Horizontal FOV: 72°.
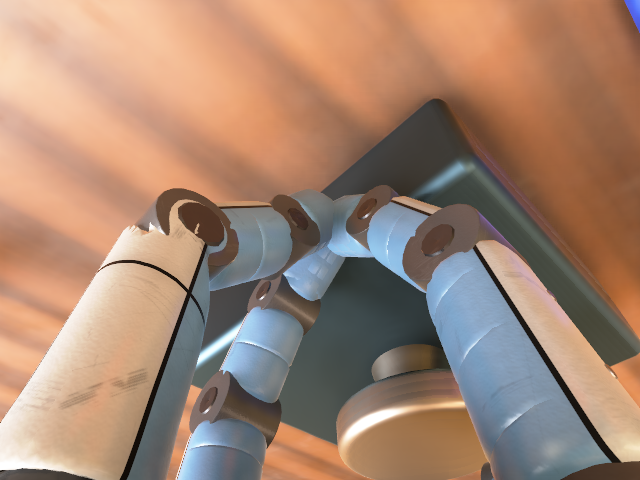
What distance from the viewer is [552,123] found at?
16.4 cm

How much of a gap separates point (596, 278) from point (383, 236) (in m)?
0.165

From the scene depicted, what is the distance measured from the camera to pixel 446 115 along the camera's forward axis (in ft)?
0.464

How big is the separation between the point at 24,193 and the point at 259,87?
0.105 metres

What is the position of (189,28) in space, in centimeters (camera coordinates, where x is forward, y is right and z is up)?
(13.7, -4.1, 6.6)

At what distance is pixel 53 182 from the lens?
0.565 ft

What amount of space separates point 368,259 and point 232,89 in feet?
0.243

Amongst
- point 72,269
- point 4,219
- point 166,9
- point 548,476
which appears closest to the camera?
point 548,476

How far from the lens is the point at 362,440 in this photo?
0.152 metres

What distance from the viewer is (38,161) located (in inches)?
6.53

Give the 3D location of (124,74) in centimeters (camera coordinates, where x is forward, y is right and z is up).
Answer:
(14.6, -6.5, 5.5)

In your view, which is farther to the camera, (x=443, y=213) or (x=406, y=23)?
(x=406, y=23)

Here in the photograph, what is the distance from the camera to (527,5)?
13.7 centimetres

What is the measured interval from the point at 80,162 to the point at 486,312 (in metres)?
0.159

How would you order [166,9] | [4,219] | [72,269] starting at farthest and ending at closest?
[72,269] > [4,219] > [166,9]

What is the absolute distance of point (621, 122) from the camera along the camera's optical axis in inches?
6.48

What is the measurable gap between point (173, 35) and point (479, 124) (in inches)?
4.33

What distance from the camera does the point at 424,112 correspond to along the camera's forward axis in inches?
5.88

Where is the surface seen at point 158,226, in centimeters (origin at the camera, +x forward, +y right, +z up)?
(7.3, -2.7, 0.2)

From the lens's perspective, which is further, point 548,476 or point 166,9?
point 166,9

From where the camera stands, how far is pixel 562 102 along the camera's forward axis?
15.8cm

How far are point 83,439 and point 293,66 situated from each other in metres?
0.129

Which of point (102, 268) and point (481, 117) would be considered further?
point (481, 117)
